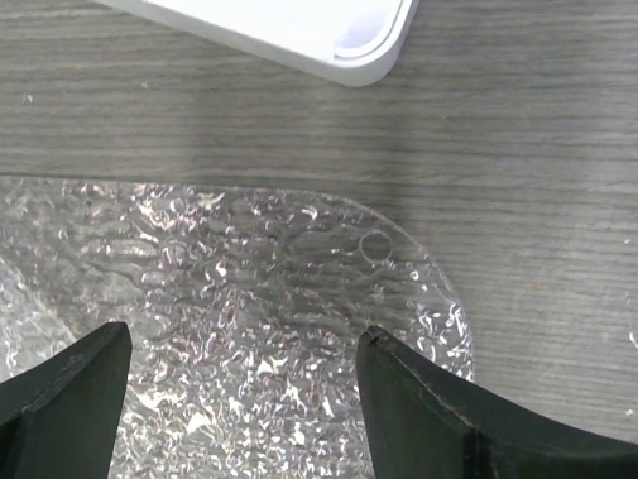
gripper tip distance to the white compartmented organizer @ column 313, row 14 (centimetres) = 9.9
